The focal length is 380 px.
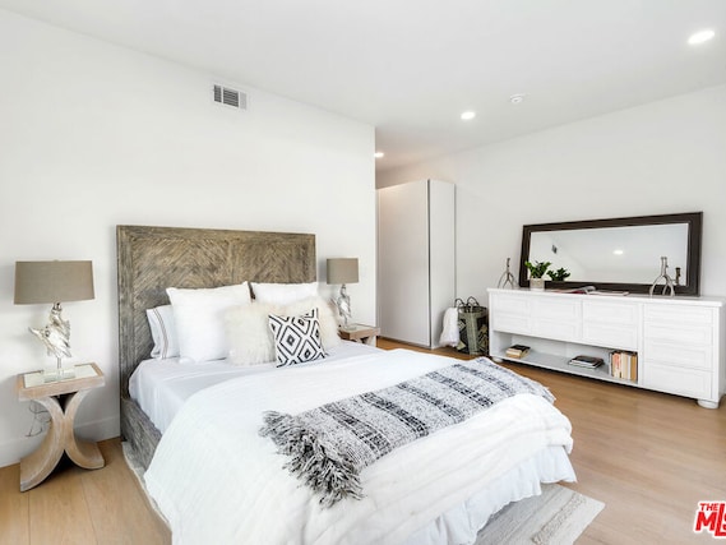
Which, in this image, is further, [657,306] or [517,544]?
[657,306]

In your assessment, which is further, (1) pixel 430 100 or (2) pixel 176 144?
(1) pixel 430 100

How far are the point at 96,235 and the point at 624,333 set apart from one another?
4410mm

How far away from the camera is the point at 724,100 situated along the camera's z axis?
11.3ft

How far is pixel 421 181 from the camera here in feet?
16.7

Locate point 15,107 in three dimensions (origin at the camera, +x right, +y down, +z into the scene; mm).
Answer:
(-2119, -1004, 2248)

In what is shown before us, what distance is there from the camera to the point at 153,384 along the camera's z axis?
7.07ft

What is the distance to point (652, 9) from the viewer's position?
237 cm

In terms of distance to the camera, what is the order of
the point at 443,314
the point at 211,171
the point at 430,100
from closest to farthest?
the point at 211,171 < the point at 430,100 < the point at 443,314

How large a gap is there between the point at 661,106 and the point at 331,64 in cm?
316

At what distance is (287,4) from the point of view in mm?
2243

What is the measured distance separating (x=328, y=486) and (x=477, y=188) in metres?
4.67

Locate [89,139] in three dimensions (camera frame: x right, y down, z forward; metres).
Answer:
(-1.84, -0.89, 2.50)

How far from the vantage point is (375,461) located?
132cm

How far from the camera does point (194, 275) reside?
2.91 m

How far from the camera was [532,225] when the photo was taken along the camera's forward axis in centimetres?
464

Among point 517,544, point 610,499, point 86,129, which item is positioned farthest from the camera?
point 86,129

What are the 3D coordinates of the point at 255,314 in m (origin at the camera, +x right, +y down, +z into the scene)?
(-0.72, 0.28, 2.53)

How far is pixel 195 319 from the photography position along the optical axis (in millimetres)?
2528

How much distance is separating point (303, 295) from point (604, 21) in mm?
2774

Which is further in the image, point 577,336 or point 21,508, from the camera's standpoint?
point 577,336

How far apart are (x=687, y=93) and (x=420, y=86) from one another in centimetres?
246

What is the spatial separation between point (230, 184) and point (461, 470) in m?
2.68
